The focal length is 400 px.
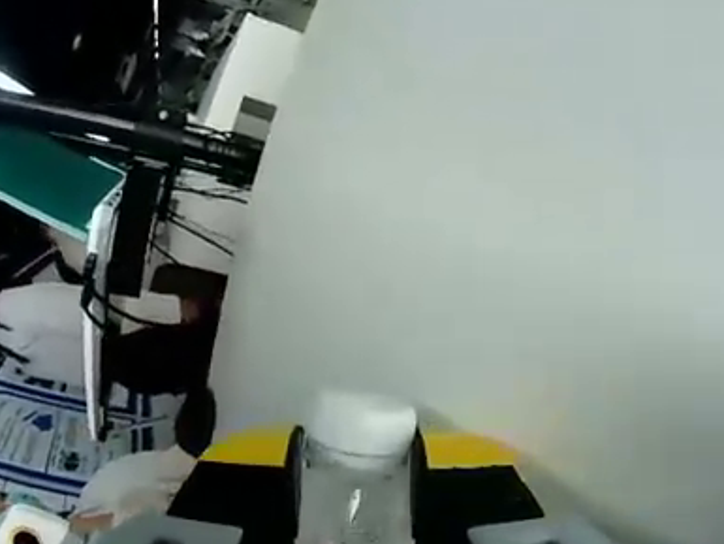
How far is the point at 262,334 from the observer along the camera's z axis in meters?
0.32

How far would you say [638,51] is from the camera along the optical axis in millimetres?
87

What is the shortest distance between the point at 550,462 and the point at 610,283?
53 millimetres

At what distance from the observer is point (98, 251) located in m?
0.28

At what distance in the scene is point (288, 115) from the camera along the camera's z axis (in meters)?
0.39

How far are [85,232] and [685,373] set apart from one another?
0.36 meters

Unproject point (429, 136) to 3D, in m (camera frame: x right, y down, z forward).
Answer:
(0.032, -0.063, 0.176)

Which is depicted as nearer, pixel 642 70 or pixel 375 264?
pixel 642 70

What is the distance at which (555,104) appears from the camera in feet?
0.38

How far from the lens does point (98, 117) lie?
35.6 centimetres

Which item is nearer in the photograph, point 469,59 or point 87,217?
point 469,59

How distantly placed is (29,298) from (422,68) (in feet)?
3.45

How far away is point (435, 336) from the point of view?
0.491 ft

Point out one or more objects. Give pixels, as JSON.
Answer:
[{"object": "clear plastic bottle", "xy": [354, 524]}]

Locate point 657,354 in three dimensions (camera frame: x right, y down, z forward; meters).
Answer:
(0.073, 0.021, 0.077)

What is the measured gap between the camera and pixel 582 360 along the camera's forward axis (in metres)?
0.10

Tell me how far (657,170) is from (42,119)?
0.53m

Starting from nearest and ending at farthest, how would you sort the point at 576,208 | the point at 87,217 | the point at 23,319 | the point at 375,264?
1. the point at 576,208
2. the point at 375,264
3. the point at 87,217
4. the point at 23,319
